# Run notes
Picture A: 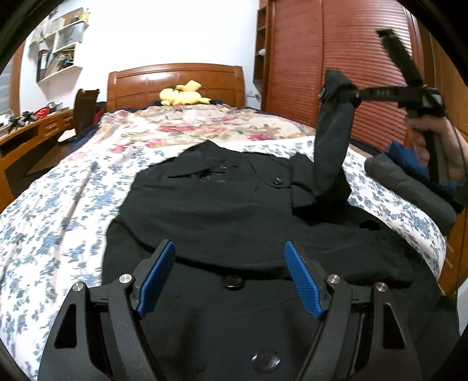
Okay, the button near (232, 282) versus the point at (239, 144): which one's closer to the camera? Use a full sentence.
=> Between the button near (232, 282) and the point at (239, 144), the one more in the foreground is the button near (232, 282).
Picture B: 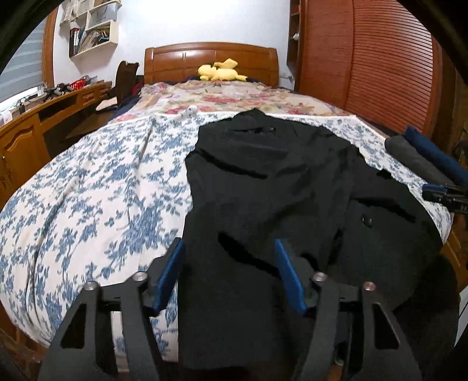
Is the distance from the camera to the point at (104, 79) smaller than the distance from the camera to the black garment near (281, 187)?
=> nope
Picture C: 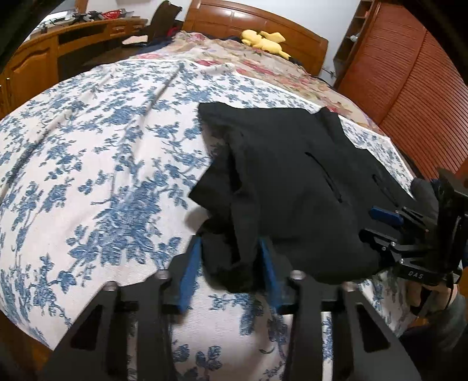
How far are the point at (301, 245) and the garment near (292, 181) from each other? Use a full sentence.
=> In the real scene, the point at (301, 245) and the garment near (292, 181) are separated by 5 cm, point to point.
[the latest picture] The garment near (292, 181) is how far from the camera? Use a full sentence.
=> From where the picture was taken, the garment near (292, 181) is about 15 cm away.
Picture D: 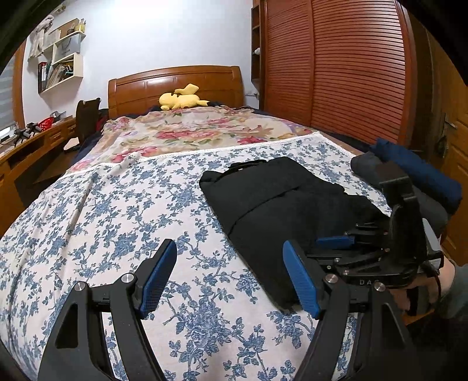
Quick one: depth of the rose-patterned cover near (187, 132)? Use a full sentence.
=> Relative to the camera, the rose-patterned cover near (187, 132) sits at a depth of 94 cm.
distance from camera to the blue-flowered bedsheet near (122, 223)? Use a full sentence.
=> Seen from the camera, the blue-flowered bedsheet near (122, 223) lies at a depth of 32 cm.
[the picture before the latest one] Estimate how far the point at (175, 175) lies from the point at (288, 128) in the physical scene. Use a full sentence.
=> The 3D distance between the point at (288, 128) and the point at (175, 175) comes to 17 cm.
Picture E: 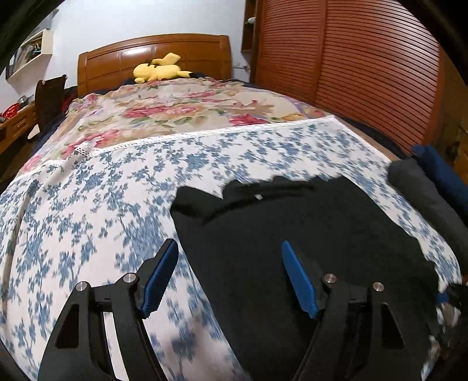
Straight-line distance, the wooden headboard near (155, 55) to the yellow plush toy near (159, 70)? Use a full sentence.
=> The yellow plush toy near (159, 70) lies at a distance from the wooden headboard near (155, 55) of about 23 cm.
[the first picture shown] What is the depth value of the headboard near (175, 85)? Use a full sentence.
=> The distance between the lens and the headboard near (175, 85) is 137 cm.
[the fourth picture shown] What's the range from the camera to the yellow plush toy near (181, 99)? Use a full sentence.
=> From the lens, the yellow plush toy near (181, 99) is about 135 cm away.
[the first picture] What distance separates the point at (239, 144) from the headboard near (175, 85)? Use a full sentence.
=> The direct distance between the point at (239, 144) and the headboard near (175, 85) works out to 123 cm.
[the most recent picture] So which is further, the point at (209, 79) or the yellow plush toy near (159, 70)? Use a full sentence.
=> Seen from the camera, of the point at (209, 79) and the yellow plush toy near (159, 70) the further one is the point at (209, 79).
